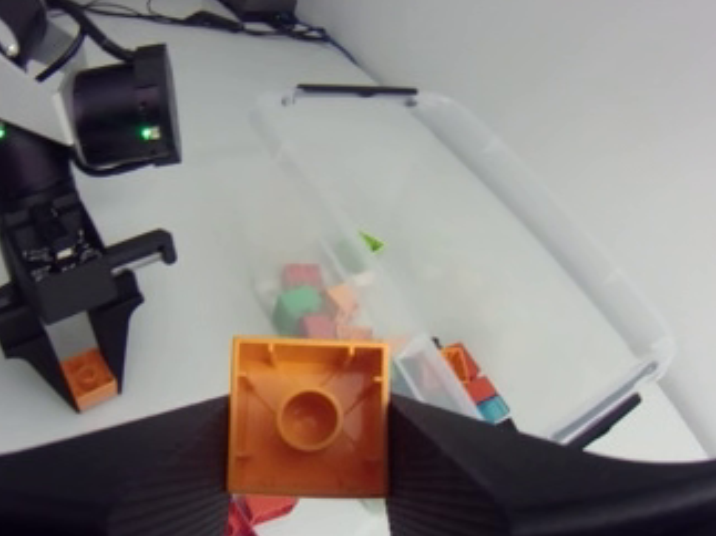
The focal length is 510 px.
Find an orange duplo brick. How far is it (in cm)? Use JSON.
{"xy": [307, 446], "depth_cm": 9.5}
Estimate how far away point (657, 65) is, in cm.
42.6
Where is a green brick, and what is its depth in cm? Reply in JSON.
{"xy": [298, 302], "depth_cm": 35.9}
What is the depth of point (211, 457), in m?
0.084
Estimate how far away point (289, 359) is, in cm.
10.6
